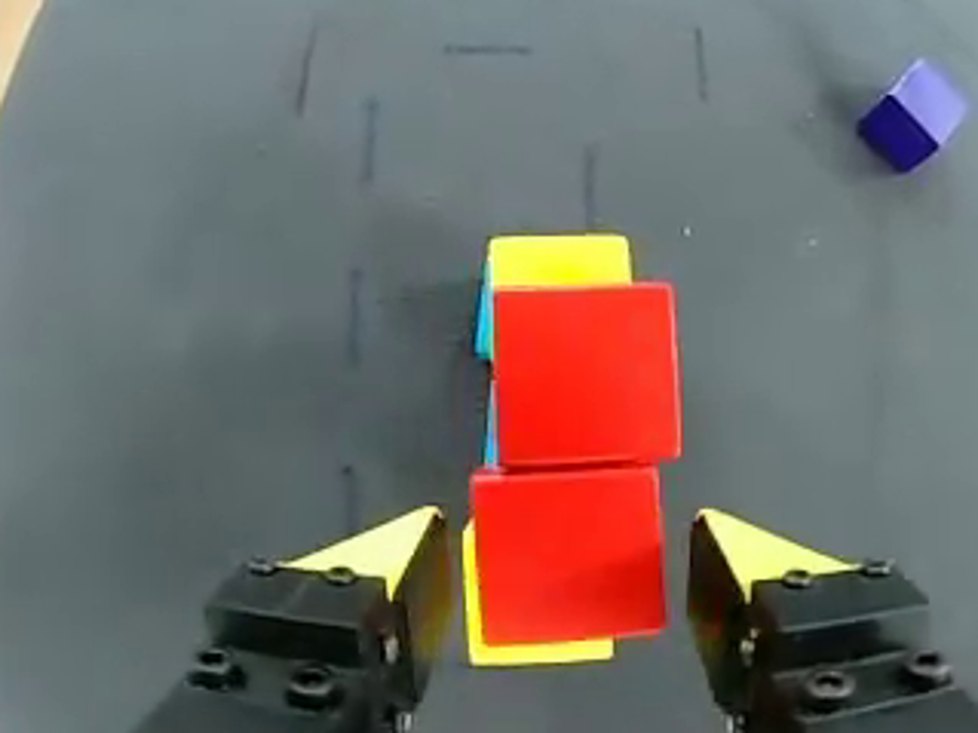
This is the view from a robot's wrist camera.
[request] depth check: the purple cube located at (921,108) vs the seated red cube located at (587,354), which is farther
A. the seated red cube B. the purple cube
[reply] B.
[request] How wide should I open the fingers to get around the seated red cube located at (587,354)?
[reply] 1 inch
